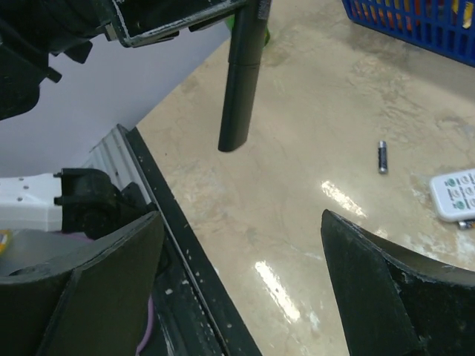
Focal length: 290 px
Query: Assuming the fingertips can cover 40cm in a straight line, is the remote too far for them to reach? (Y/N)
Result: N
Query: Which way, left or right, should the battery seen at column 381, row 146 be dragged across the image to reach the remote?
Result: right
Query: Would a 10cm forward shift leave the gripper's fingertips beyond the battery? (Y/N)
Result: N
